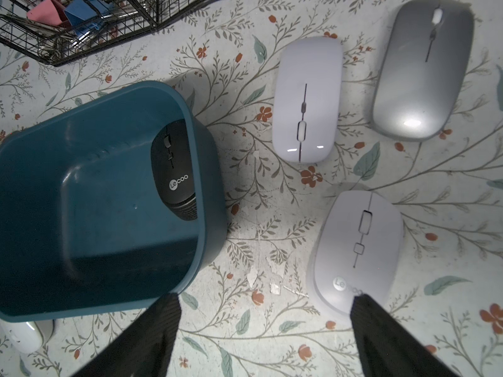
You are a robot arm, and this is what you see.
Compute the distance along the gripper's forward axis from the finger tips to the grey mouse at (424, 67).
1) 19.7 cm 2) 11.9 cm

2

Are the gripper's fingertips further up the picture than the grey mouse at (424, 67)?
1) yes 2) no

2

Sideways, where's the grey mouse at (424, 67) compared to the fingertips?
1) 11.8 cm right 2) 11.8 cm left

1

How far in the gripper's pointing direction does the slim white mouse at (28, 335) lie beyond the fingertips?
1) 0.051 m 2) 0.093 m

2

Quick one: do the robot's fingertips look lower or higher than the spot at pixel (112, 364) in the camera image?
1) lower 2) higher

2

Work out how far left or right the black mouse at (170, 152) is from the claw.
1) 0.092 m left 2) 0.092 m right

1

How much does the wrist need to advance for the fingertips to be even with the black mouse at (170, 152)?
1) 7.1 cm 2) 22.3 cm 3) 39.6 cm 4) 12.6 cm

4

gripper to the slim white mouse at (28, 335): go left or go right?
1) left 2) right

1

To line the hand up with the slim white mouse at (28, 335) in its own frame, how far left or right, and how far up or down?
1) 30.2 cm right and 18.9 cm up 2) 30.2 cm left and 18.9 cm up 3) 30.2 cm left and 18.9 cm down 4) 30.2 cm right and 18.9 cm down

3

